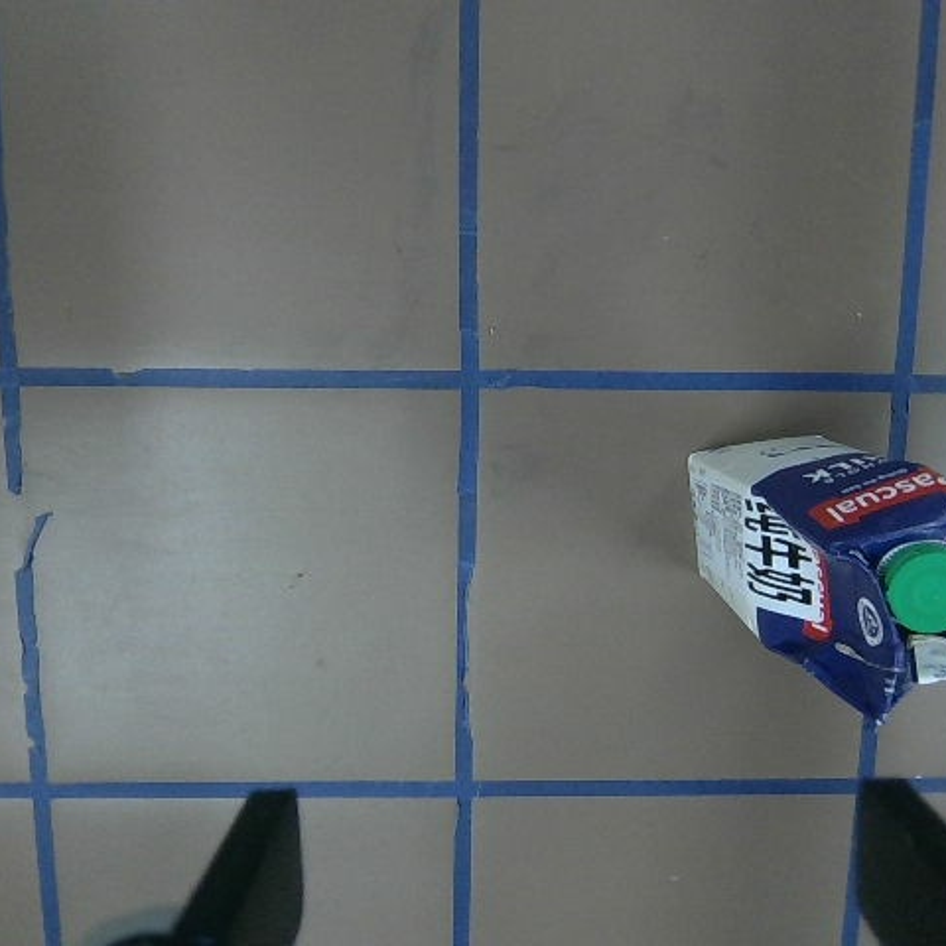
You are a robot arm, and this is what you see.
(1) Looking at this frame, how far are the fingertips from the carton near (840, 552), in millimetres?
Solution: 199
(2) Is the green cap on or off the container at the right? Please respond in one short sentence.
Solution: The green cap is on the container.
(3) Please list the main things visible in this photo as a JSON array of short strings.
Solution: ["blue and white Pascual milk carton with a green cap", "grey-brown surface", "blue tape grid lines", "dark gripper fingers"]
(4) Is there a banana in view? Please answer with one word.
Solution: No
